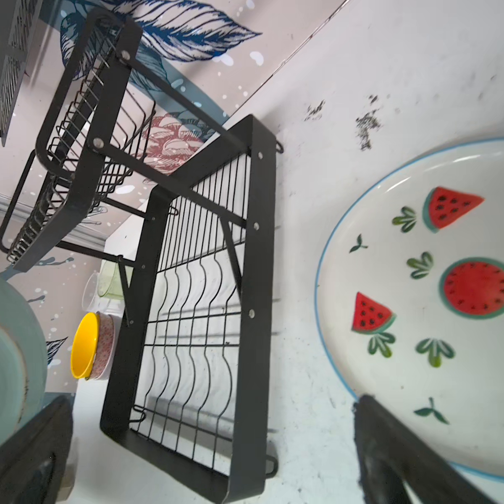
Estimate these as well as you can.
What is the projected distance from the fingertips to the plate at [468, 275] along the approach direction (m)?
For the fingertips to be even with the plate at [468, 275], the arm must advance 0.105 m.
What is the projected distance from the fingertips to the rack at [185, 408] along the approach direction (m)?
For the fingertips to be even with the rack at [185, 408], the arm must advance 0.200 m.
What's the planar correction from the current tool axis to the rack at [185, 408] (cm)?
The in-plane displacement from the gripper axis to the rack at [185, 408] amounts to 3.6 cm left and 28.2 cm down.
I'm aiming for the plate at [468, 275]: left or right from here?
In the photo, the plate at [468, 275] is found to the right of the gripper.
